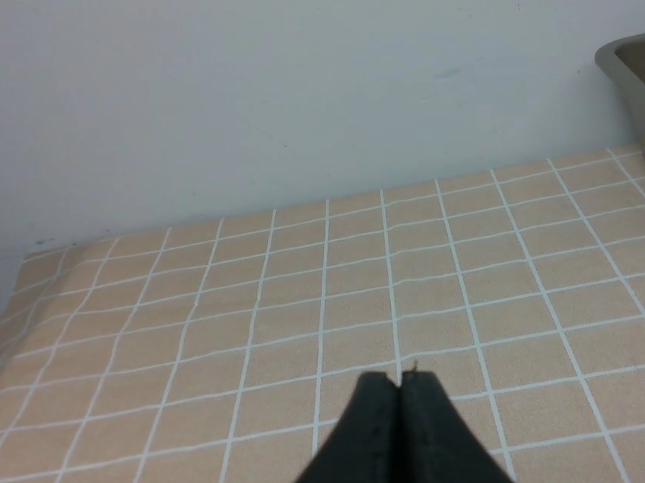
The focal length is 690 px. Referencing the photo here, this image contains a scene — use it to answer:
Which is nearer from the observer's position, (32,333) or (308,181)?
(32,333)

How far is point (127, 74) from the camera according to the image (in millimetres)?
569

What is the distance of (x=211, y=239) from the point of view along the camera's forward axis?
1.936 ft

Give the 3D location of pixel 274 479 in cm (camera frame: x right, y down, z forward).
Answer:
(-2.4, 12.0, 34.6)

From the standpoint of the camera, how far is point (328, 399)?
385 millimetres

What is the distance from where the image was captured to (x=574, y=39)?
0.526 m

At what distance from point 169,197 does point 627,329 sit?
16.04 inches

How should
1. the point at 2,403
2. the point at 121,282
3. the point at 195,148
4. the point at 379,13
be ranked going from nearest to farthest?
the point at 2,403 < the point at 379,13 < the point at 121,282 < the point at 195,148

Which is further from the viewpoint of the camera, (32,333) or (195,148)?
(195,148)

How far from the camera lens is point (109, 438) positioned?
1.331 feet

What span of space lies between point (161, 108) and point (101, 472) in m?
0.308

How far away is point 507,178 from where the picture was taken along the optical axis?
55.5cm

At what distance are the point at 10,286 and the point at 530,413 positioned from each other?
535 millimetres

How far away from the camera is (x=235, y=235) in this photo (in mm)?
585

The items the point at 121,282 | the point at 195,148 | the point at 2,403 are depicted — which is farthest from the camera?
the point at 195,148

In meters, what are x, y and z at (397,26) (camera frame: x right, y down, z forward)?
(0.058, -0.166, 0.531)

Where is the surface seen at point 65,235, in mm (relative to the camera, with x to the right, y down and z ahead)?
(-233, -6, 654)

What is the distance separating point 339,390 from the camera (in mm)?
390

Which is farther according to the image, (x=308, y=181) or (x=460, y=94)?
(x=308, y=181)

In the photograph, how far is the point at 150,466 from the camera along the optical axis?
37.8 centimetres

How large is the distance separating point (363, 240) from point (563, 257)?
153mm

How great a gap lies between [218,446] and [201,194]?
0.962 feet

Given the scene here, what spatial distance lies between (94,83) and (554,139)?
14.97 inches
